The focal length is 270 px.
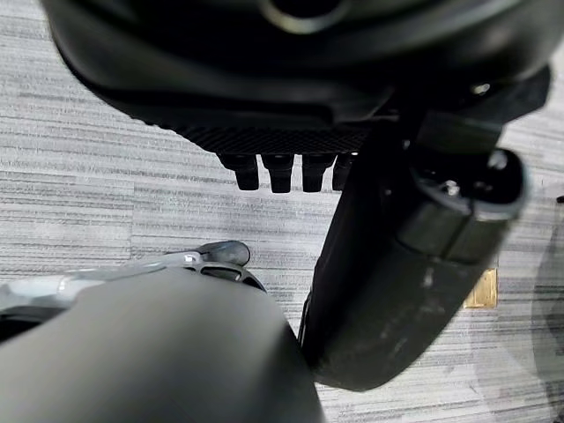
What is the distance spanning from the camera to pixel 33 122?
21.22 inches

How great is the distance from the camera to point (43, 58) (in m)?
0.55

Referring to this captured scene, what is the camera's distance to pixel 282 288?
0.62 m

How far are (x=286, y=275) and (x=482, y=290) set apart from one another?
0.59 metres

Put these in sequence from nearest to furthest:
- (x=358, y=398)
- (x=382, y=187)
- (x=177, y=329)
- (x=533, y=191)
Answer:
1. (x=382, y=187)
2. (x=177, y=329)
3. (x=358, y=398)
4. (x=533, y=191)

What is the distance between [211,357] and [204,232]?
0.52m

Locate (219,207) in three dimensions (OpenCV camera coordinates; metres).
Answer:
(-0.170, -0.034, 0.598)

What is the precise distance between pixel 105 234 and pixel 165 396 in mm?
597

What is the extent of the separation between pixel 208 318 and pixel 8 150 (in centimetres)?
70.5

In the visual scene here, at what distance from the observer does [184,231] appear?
58.1 cm

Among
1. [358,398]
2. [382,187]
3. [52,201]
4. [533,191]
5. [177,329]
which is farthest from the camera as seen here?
[533,191]

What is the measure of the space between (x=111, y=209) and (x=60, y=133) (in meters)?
0.19

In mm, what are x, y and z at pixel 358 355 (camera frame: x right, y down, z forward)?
(16, 33, 67)

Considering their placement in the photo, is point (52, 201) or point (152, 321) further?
point (52, 201)

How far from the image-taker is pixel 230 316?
0.12m

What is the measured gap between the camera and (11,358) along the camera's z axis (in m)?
0.07

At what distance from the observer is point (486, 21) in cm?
3.8

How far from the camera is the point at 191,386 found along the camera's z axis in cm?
8.2

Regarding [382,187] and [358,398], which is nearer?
[382,187]

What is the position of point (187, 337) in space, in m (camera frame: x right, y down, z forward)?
(-0.041, 0.044, 0.101)

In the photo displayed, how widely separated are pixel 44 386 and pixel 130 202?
57.8cm

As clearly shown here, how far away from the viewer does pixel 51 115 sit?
1.791 ft

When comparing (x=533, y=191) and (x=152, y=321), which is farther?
(x=533, y=191)
